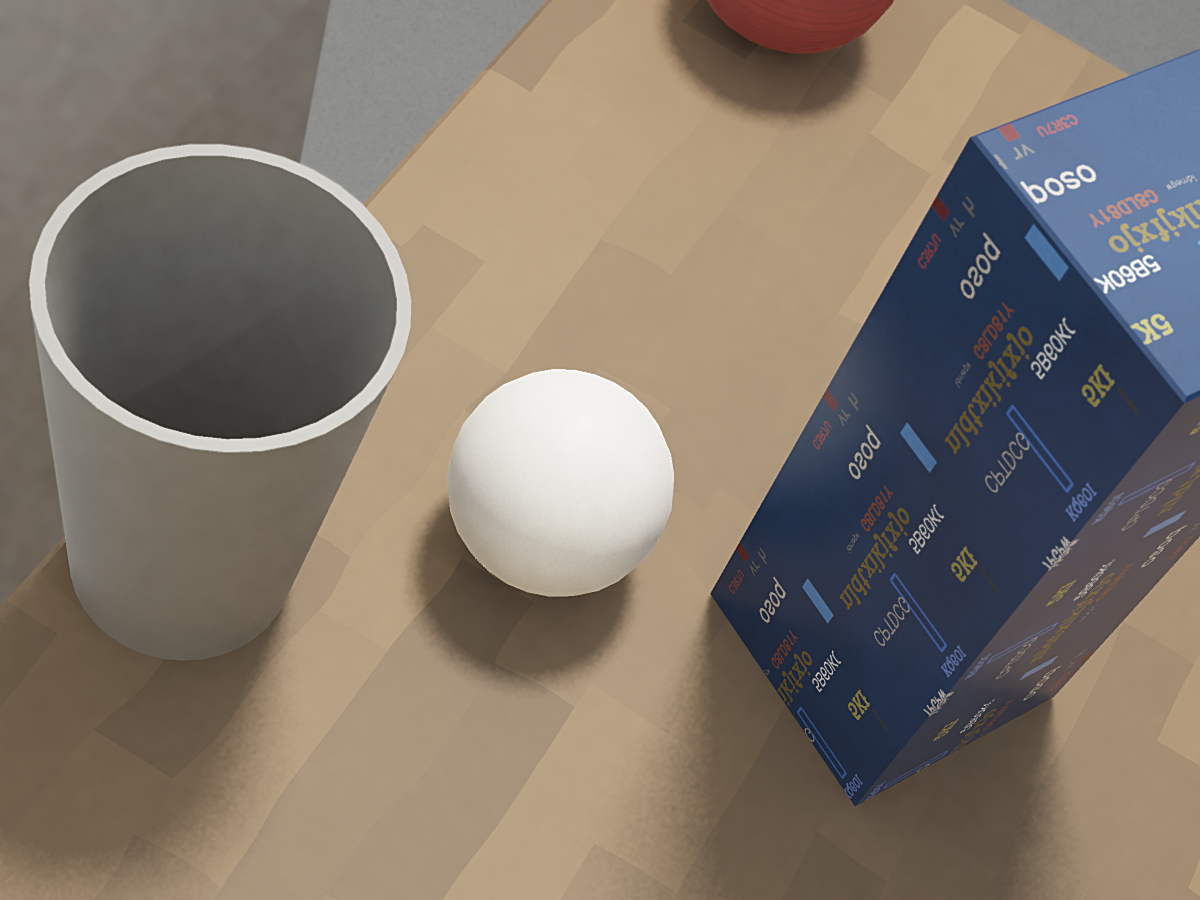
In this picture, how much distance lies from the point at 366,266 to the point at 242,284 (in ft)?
0.136

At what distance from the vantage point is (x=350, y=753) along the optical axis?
1.758 ft

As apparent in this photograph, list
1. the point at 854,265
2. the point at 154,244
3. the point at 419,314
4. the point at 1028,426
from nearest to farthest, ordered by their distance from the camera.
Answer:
the point at 1028,426
the point at 154,244
the point at 419,314
the point at 854,265

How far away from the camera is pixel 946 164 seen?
2.252ft

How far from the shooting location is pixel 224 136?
89.4cm

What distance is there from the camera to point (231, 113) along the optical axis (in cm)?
88.6

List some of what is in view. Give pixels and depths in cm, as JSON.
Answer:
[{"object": "box", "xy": [993, 442], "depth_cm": 45.8}, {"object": "ball", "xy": [560, 483], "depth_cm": 52.9}]

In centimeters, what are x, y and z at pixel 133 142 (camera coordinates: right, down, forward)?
(-17.0, -11.2, 81.0)

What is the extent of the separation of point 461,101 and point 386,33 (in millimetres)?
906

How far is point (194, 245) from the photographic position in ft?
1.633

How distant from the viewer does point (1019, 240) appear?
0.429m

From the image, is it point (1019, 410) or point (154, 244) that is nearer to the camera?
point (1019, 410)

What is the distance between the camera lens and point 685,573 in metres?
0.585

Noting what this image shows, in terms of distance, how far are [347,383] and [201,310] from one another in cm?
4.1

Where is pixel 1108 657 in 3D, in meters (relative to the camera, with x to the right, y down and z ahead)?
(0.138, 0.056, 0.602)

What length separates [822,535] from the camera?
1.727 feet

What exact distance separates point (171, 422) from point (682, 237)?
6.79 inches

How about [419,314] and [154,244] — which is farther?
[419,314]
